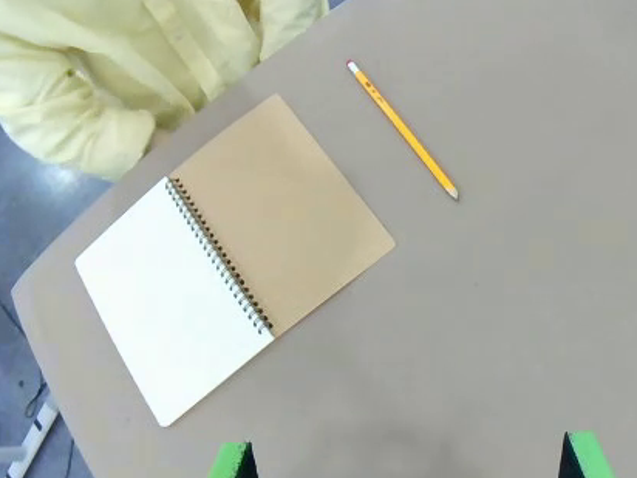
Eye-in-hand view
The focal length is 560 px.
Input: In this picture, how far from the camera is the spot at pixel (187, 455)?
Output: about 49.7 cm
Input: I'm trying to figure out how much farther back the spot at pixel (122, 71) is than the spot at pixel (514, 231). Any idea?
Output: about 12.6 cm
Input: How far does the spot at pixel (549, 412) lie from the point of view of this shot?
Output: about 41.7 cm
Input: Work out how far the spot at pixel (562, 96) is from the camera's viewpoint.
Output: about 48.0 cm
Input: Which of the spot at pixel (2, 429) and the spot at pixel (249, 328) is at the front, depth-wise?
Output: the spot at pixel (249, 328)
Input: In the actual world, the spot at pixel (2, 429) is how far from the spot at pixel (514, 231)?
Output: about 179.7 cm
